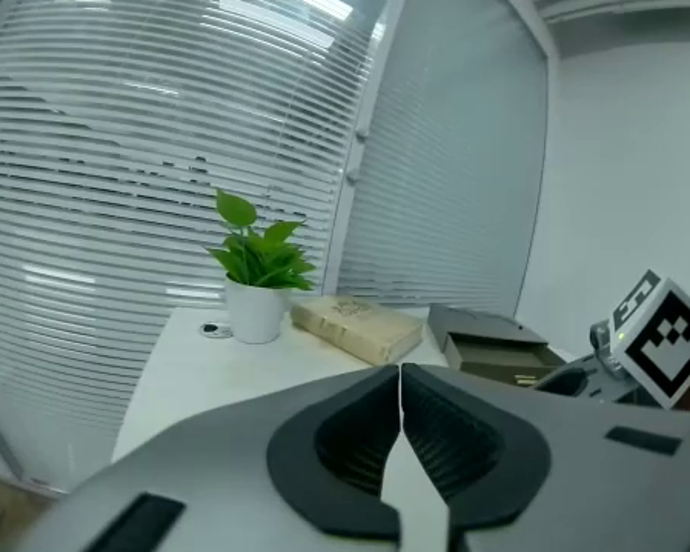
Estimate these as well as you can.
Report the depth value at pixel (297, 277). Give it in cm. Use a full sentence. The estimated depth of pixel (297, 277) from the camera is 36.9 cm.
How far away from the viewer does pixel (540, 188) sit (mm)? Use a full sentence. Along the camera's viewing axis, pixel (540, 188) is 939 mm out.
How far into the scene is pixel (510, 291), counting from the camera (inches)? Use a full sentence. The range from the camera to pixel (510, 291) is 39.1 in.
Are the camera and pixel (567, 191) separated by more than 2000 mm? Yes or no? no
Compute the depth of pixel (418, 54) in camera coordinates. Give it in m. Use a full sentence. Along the camera's viewing axis, pixel (418, 54) is 0.501 m out.
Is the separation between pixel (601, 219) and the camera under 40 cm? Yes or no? no
